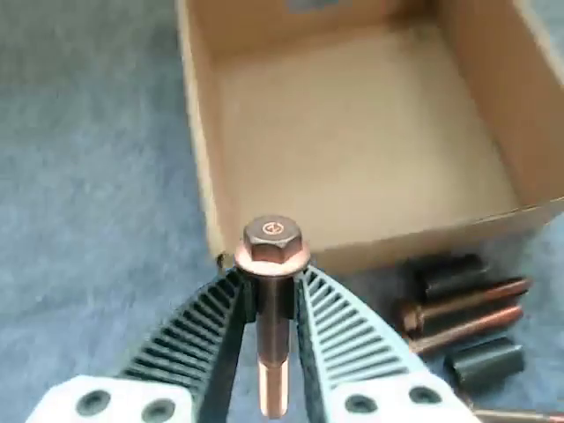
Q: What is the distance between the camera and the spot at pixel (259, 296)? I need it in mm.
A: approximately 114 mm
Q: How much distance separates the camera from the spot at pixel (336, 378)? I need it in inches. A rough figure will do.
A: approximately 3 in
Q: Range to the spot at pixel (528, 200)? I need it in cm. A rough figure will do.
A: approximately 24 cm
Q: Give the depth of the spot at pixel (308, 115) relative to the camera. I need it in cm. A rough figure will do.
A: approximately 29 cm
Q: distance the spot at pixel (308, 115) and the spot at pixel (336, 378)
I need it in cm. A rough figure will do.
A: approximately 23 cm
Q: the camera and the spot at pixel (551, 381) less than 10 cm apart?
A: no
